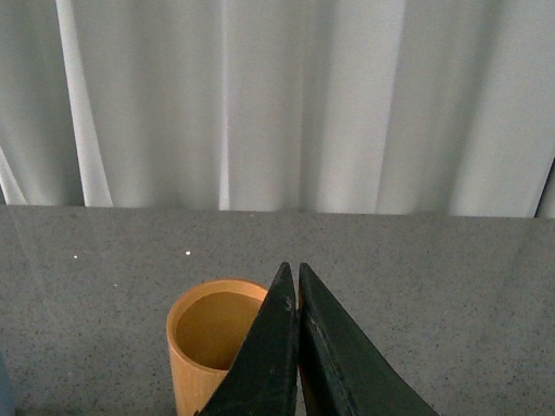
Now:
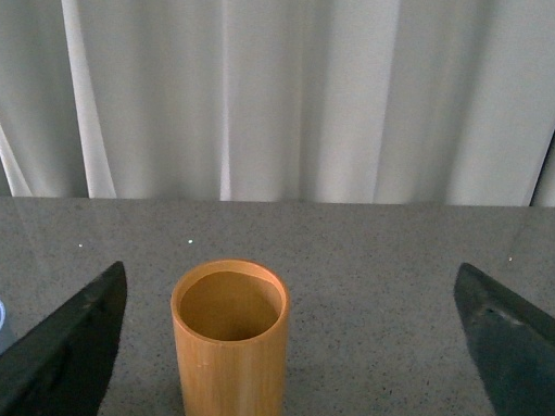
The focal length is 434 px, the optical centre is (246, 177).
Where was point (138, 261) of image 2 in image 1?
[134, 273]
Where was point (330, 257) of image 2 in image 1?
[331, 271]
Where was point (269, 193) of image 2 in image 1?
[269, 203]
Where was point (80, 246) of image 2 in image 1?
[75, 257]
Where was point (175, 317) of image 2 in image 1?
[171, 343]
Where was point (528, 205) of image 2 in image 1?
[533, 217]
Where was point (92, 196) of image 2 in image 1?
[88, 204]
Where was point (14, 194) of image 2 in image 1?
[8, 203]
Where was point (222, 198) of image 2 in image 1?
[220, 207]
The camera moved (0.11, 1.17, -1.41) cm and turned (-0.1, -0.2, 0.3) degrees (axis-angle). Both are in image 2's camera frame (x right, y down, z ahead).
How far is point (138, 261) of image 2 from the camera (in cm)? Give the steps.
Match in image 1: (134, 273)
Lens distortion: small
Without the rotation = (134, 273) rotated by (0.1, 0.2, -0.3) degrees = (136, 273)
Disparity in y = 273 − 261 = 12 px
Pixels from centre = 273 − 177 = 96 px
Depth = (focal length × move down − pixels from centre × move ahead) / disparity = (434 × 1.17 − 96 × (-1.41)) / 12 = (507.78 − (-135.36)) / 12 = 643.14 / 12 = 53.6 cm
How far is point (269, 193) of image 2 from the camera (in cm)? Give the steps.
Match in image 1: (269, 203)
Lens distortion: small
Without the rotation = (269, 203) rotated by (0.1, 0.2, -0.3) degrees = (271, 202)
Disparity in y = 202 − 193 = 9 px, too small to triangulate
Depth ≈ 65.7 cm
